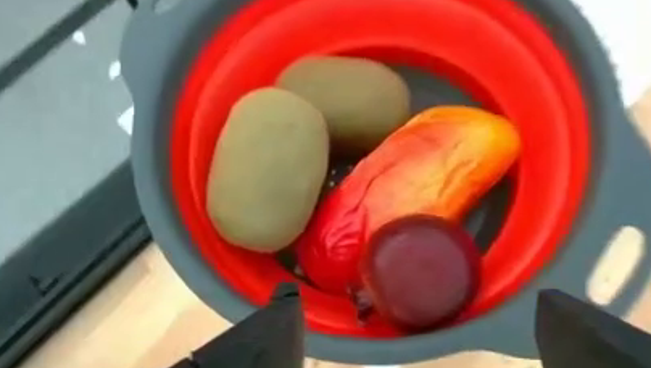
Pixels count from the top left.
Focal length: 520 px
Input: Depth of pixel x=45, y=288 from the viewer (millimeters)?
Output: 430 mm
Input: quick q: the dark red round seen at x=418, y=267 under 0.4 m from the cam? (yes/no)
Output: yes
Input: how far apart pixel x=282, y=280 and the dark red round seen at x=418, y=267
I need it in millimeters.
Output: 71 mm
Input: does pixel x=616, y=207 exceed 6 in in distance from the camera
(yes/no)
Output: yes
